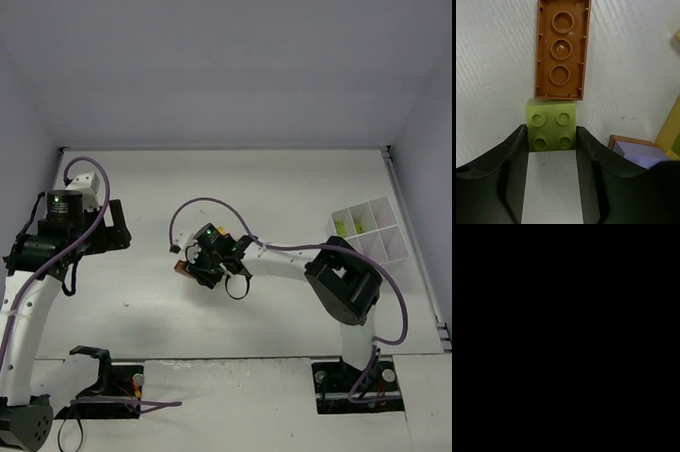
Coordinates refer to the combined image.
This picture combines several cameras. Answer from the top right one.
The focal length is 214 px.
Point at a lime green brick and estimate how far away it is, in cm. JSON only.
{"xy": [551, 131], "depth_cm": 13.5}
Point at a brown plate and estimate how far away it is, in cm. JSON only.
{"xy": [563, 45], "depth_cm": 13.4}
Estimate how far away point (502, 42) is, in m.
0.139
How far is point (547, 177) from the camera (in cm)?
16.2
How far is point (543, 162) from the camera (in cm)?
15.9
